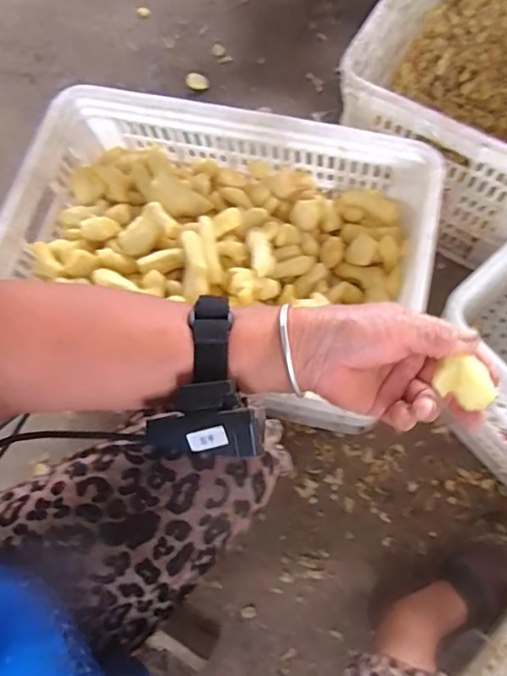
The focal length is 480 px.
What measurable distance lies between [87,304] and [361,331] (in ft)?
0.570

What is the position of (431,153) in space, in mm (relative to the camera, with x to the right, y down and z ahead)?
(250, -255, 641)

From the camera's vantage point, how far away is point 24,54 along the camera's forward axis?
3.658 feet

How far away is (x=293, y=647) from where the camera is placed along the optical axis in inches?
27.05

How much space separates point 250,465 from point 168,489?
62 mm

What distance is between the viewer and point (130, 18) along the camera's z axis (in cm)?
113.0

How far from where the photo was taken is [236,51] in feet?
3.477

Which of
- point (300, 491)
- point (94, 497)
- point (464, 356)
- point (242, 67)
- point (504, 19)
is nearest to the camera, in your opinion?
point (464, 356)

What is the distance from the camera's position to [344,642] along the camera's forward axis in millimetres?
676

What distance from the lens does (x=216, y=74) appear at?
3.430 ft

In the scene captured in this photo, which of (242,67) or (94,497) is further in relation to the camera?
(242,67)

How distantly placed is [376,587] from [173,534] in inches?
19.22

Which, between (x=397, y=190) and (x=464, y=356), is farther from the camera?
(x=397, y=190)

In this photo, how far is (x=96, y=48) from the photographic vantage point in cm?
110.8

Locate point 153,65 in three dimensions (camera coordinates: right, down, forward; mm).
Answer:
(-199, -566, 1044)

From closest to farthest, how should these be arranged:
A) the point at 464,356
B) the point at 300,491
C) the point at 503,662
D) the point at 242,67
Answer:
the point at 464,356 < the point at 503,662 < the point at 300,491 < the point at 242,67

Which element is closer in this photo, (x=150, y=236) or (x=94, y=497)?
(x=94, y=497)

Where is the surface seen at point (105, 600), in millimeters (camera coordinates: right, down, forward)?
(-108, 199, 374)

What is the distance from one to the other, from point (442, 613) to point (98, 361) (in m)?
0.554

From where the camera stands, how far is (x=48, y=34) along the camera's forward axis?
3.686 ft

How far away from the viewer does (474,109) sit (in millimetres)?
854

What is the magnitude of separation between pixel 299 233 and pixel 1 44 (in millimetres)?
889

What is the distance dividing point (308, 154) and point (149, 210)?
232 mm
